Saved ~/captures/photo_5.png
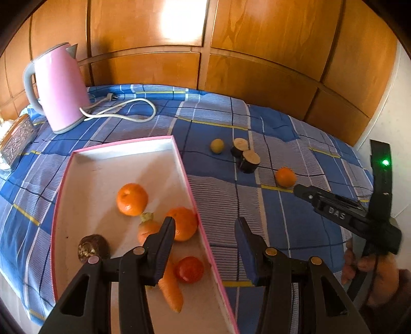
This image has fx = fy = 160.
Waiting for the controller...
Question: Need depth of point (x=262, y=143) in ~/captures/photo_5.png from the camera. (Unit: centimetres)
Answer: About 33.0 cm

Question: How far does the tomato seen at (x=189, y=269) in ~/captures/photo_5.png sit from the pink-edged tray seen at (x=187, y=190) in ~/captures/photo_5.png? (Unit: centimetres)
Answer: About 9.4 cm

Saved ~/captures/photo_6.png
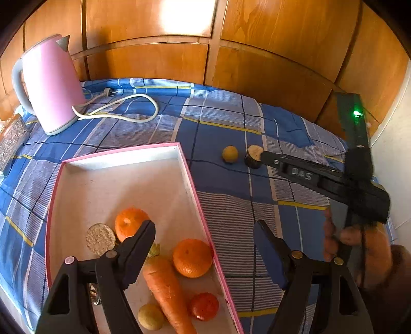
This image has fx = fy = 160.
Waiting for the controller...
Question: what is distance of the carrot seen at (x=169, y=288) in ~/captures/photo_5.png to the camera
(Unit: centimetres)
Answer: About 12.3 cm

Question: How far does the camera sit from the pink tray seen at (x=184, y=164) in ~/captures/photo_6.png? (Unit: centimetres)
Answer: About 19.4 cm

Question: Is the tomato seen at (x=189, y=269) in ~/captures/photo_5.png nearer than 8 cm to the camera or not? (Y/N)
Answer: N

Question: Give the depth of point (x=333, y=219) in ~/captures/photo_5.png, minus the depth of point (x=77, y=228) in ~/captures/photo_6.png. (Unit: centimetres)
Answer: -2.7 cm

